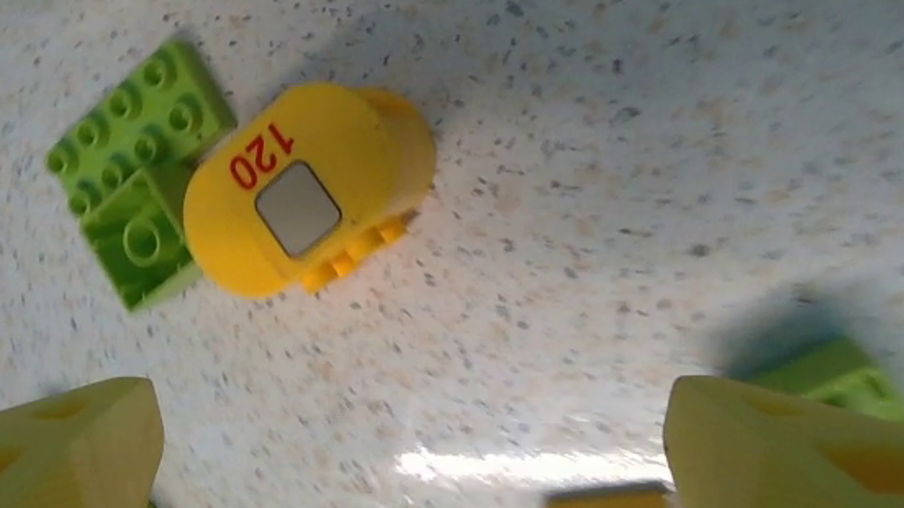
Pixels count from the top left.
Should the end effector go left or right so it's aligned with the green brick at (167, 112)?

left

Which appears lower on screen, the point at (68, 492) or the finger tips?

the point at (68, 492)

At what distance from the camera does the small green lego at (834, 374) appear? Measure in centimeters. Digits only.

12.7

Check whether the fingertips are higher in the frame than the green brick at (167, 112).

no

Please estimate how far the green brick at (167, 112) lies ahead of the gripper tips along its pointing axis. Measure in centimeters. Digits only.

10.7

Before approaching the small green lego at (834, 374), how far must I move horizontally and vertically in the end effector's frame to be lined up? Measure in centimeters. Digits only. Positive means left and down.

[-8.5, 2.0]

